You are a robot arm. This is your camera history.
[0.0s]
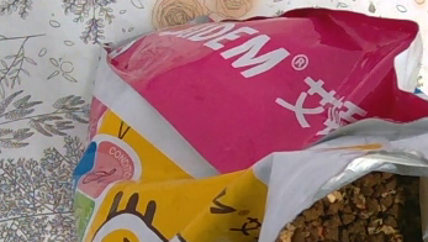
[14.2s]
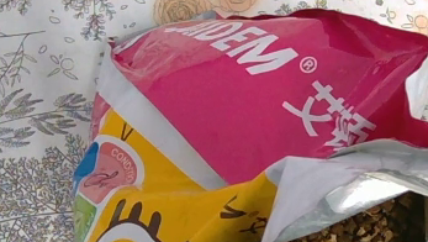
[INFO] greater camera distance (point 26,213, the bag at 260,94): Point 26,213
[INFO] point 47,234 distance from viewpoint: 0.366 meters
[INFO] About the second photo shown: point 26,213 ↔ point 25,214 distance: 0.001 meters
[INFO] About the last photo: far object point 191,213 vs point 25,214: Point 25,214
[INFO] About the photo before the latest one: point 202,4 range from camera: 0.392 meters
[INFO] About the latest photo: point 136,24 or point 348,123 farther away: Point 136,24
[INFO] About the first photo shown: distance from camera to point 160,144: 0.204 meters
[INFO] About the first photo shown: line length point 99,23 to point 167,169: 0.212 meters
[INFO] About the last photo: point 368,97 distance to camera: 0.188 meters
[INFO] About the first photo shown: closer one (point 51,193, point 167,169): Point 167,169
